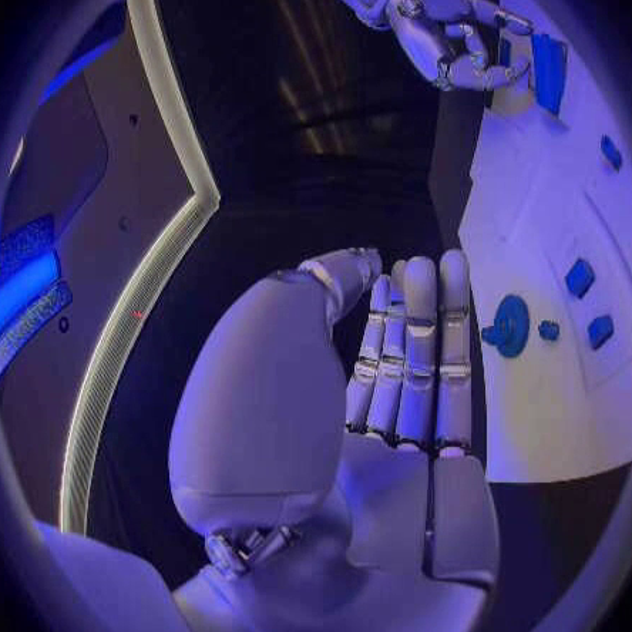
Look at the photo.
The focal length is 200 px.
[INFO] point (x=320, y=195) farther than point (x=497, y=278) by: 92.1 cm
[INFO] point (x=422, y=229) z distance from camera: 86.1 cm
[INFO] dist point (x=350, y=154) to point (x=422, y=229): 51.6 cm
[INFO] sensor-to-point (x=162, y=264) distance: 109.6 cm
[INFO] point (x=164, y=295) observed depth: 110.9 cm
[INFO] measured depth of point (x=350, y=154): 94.0 cm
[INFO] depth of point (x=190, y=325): 95.4 cm
